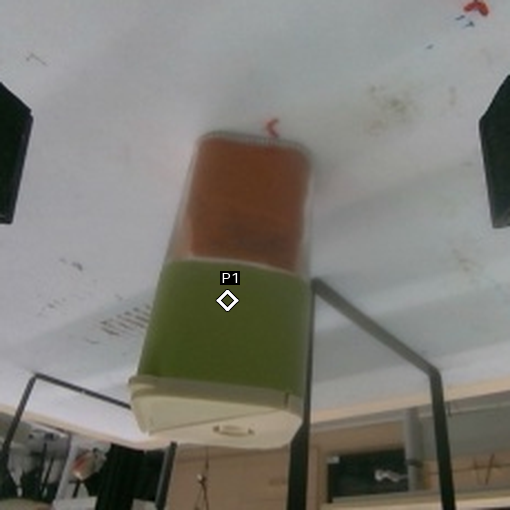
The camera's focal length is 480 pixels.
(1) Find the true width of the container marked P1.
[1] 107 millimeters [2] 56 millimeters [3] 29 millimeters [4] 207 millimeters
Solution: [2] 56 millimeters
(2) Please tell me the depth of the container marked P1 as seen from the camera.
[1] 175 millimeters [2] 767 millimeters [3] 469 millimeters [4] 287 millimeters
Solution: [1] 175 millimeters
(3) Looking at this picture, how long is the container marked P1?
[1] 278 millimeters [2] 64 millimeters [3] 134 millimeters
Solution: [3] 134 millimeters
